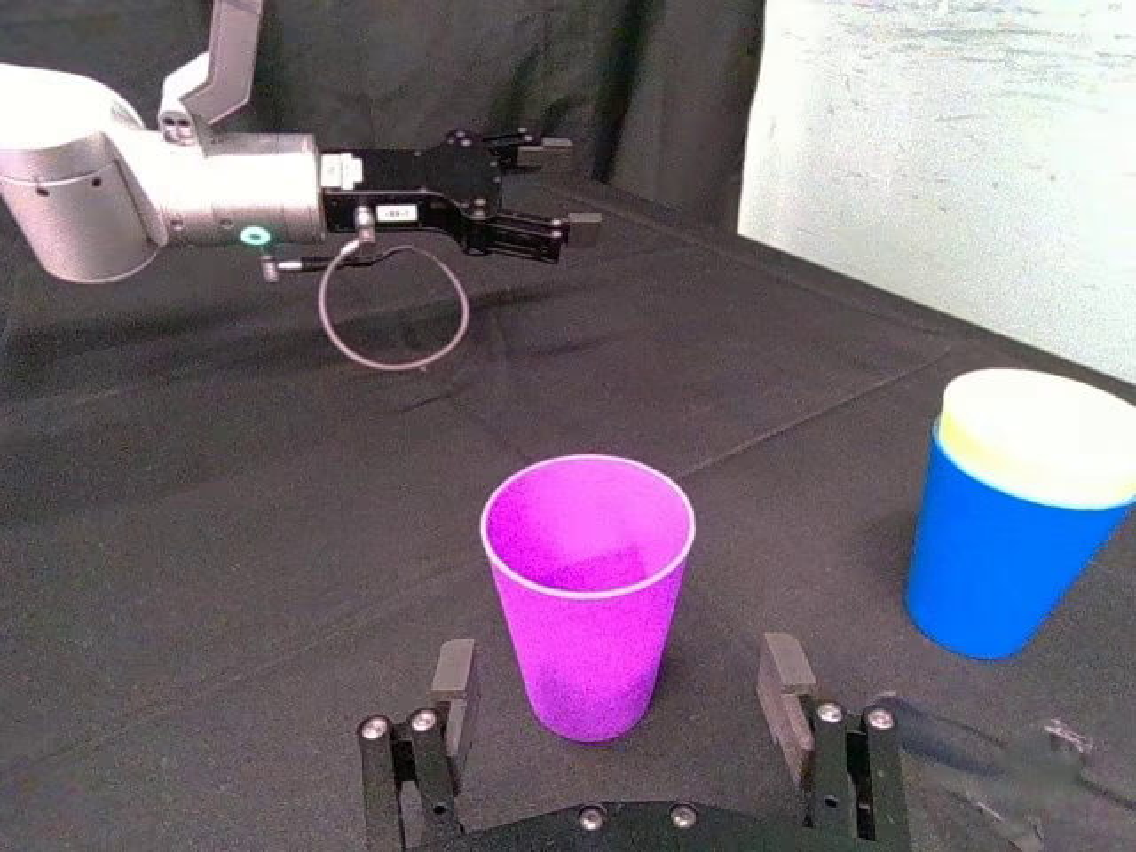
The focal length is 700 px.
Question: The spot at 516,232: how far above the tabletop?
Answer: Its height is 0.10 m.

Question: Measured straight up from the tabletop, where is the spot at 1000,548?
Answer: It's 0.06 m up.

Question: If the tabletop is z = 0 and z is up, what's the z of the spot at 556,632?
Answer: Its height is 0.07 m.

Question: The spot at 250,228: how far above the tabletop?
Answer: It's 0.11 m up.

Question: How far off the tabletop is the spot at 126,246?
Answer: It's 0.10 m up.

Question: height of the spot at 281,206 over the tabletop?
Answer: It's 0.12 m up.

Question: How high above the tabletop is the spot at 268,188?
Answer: Its height is 0.13 m.

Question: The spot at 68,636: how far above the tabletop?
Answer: Its height is 0.00 m.

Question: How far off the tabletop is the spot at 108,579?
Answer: It's 0.00 m up.

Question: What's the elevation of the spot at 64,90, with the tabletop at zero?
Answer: Its height is 0.17 m.

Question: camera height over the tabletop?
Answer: It's 0.22 m up.

